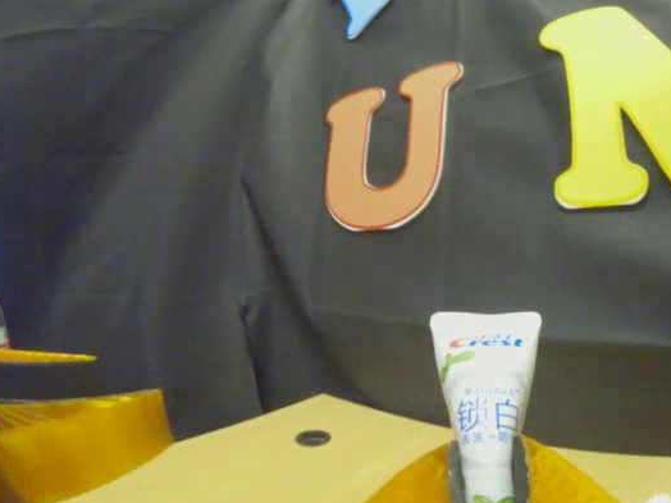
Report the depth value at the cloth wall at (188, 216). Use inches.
It's 40.6 inches away.
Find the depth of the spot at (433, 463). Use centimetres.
11.4 centimetres.
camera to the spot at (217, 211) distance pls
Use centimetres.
It's 105.3 centimetres away.
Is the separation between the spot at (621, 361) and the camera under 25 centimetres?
nope
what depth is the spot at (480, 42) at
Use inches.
The camera is 21.4 inches from the spot at (480, 42).
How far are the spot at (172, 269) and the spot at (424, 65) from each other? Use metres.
0.790 metres or so.
